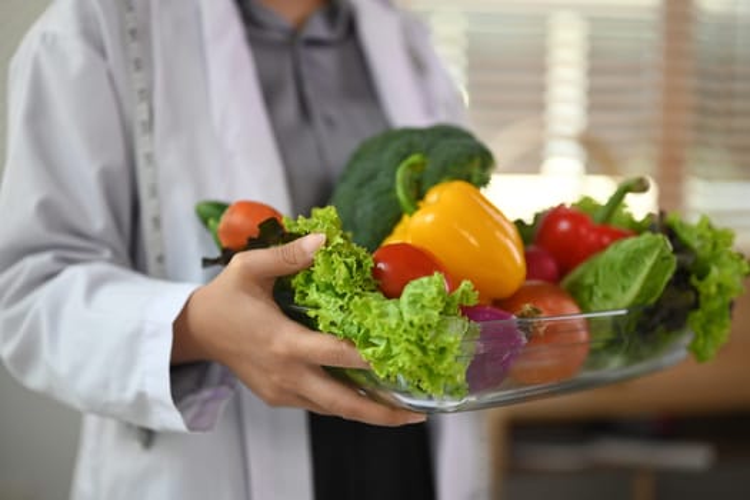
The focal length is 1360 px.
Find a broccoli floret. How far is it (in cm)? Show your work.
Location: (380, 169)
Edge pixels: (337, 209), (475, 137)
Apparent size = sqrt((475 - 337)^2 + (209 - 137)^2) = 156 px
True size ≈ 13.9 cm
Distance from the camera = focal length * true size / apparent size = 1360 * 13.9 / 156 = 121.2 cm
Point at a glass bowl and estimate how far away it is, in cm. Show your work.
Location: (545, 360)
Edge pixels: (336, 375), (687, 332)
Apparent size = sqrt((687 - 336)^2 + (375 - 332)^2) = 354 px
True size ≈ 27.5 cm
Distance from the camera = focal length * true size / apparent size = 1360 * 27.5 / 354 = 105.6 cm
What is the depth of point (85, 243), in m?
1.179
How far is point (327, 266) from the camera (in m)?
0.979
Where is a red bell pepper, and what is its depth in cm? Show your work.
Location: (583, 229)
Edge pixels: (547, 250), (647, 187)
Apparent size = sqrt((647 - 547)^2 + (250 - 187)^2) = 118 px
True size ≈ 10.6 cm
Distance from the camera = focal length * true size / apparent size = 1360 * 10.6 / 118 = 122.2 cm
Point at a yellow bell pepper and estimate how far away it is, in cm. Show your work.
Location: (463, 235)
Edge pixels: (397, 183), (522, 282)
Apparent size = sqrt((522 - 397)^2 + (282 - 183)^2) = 159 px
True size ≈ 12.9 cm
Distance from the camera = focal length * true size / apparent size = 1360 * 12.9 / 159 = 110.3 cm
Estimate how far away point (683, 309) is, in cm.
116.7
